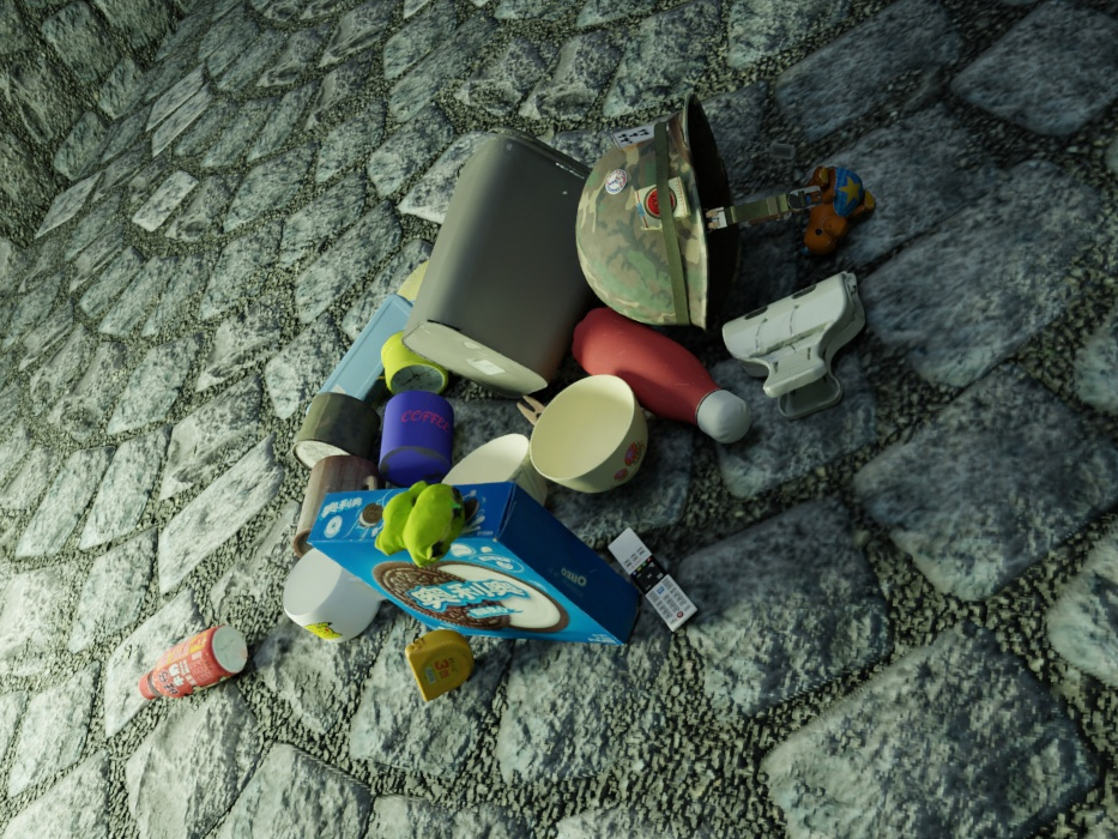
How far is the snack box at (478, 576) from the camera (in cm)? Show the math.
Edge pixels: (307, 554), (617, 572)
Actual size ≈ 27.7 cm
Apparent size = √((617 - 307)² + (572 - 554)²) = 311 px
Focal length ≈ 1100 px
Depth = focal length × actual size / apparent size = 1100 × 27.7 / 311 = 98.0 cm
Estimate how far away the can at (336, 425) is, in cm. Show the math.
Edge pixels: (296, 434), (379, 434)
Actual size ≈ 10.1 cm
Apparent size = 379 - 296 = 83 px
Depth = focal length × actual size / apparent size = 1100 × 10.1 / 83 = 133.9 cm
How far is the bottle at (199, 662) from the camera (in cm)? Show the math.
Edge pixels: (139, 689), (246, 641)
Actual size ≈ 13.6 cm
Apparent size = √((246 - 139)² + (689 - 641)²) = 117 px
Depth = focal length × actual size / apparent size = 1100 × 13.6 / 117 = 127.9 cm
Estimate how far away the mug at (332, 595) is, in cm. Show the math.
Edge pixels: (289, 572), (367, 627)
Actual size ≈ 10.2 cm
Apparent size = √((367 - 289)² + (627 - 572)²) = 95 px
Depth = focal length × actual size / apparent size = 1100 × 10.2 / 95 = 118.1 cm
